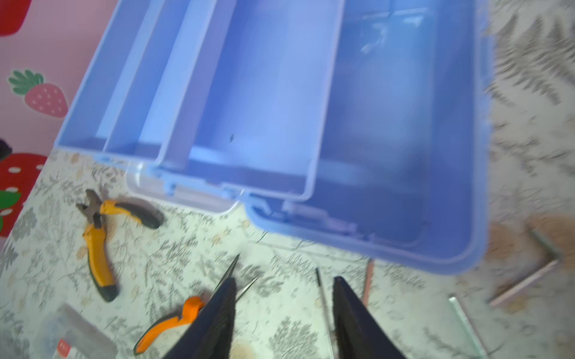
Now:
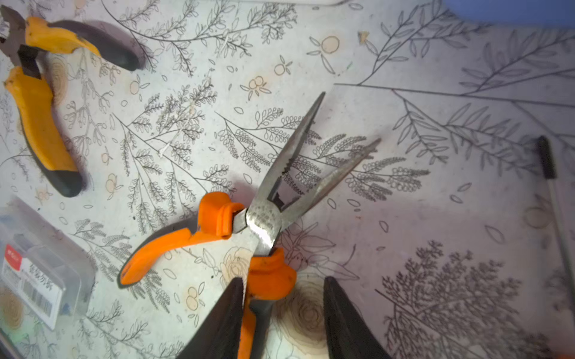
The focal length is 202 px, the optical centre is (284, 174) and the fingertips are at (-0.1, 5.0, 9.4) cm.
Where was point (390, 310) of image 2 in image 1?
[272, 355]
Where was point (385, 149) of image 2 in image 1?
[267, 272]
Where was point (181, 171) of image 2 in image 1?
[177, 284]
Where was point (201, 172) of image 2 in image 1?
[187, 284]
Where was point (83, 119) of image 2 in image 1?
[123, 251]
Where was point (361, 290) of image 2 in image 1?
[260, 346]
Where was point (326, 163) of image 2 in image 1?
[245, 279]
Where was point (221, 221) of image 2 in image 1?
[193, 313]
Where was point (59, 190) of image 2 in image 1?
[104, 298]
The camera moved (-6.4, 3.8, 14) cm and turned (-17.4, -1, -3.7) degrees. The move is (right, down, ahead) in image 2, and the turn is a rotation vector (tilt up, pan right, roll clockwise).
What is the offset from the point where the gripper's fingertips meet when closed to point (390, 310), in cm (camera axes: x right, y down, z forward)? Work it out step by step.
In image 1: (272, 355)
Lens distortion: small
Corrected for the turn = (272, 355) rotated by (17.4, 1, 3.7) degrees = (270, 265)
Disparity in x = 270 - 390 = -120 px
Pixels from centre = 270 - 284 = -14 px
Depth = (focal length * move right - pixels from centre * move ahead) / disparity = (202 * (-6.4) - (-14) * 14) / (-120) = (-1292.8 - (-196)) / (-120) = -1096.8 / (-120) = 9.1 cm
Right of the camera: about 4.8 cm
Down from the camera: about 5.7 cm
From the fingertips = (right, down, depth) - fingertips = (4.8, 5.7, 9.1) - (-0.1, 5.0, 9.4) = (4.9, 0.7, -0.3) cm
Between the fingers? maybe
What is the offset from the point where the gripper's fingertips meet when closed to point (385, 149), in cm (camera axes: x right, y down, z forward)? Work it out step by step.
In image 1: (267, 272)
Lens distortion: small
Corrected for the turn = (267, 272) rotated by (17.4, 1, 3.7) degrees = (268, 203)
Disparity in x = 268 - 385 = -117 px
Pixels from centre = 268 - 284 = -16 px
Depth = (focal length * move right - pixels from centre * move ahead) / disparity = (202 * (-6.4) - (-16) * 14) / (-117) = (-1292.8 - (-224)) / (-117) = -1068.8 / (-117) = 9.1 cm
Right of the camera = (x - centre x) * depth / focal length = (385 - 284) * 9.1 / 202 = 4.5 cm
Down from the camera = (y - centre y) * depth / focal length = (149 - 174) * 9.1 / 202 = -1.1 cm
From the fingertips = (right, down, depth) - fingertips = (4.5, -1.1, 9.1) - (-0.1, 5.0, 9.4) = (4.6, -6.1, -0.3) cm
Between the fingers? no
